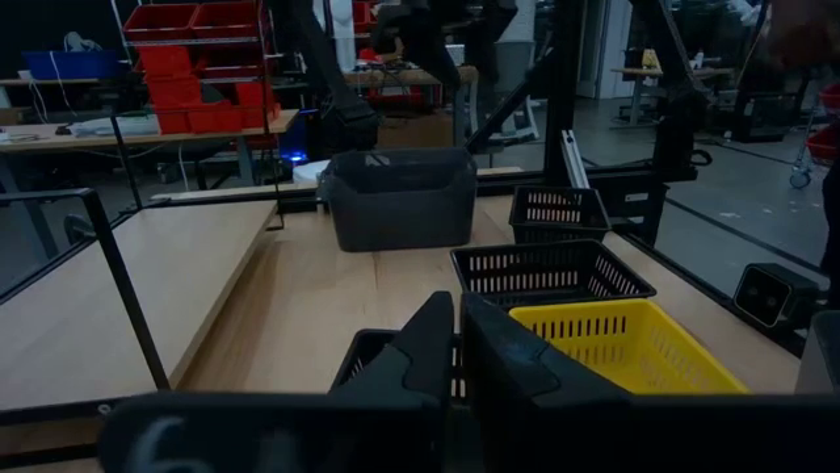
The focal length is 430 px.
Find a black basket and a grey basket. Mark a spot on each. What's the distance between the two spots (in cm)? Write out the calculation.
Black basket: at (567, 271), depth ≈ 44.8 cm
Grey basket: at (383, 205), depth ≈ 53.5 cm
Offset in the image plane ≈ 21.6 cm
Depth offset = 53.5 - 44.8 = 8.7 cm
Straight-line distance = sqrt(offset in the image plane^2 + depth offset^2) = sqrt(21.6^2 + 8.7^2) = 23.3 cm
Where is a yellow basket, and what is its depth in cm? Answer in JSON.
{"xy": [620, 335], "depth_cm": 33.2}
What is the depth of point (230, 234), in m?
0.516
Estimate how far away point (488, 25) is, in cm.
48.5
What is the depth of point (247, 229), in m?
0.532
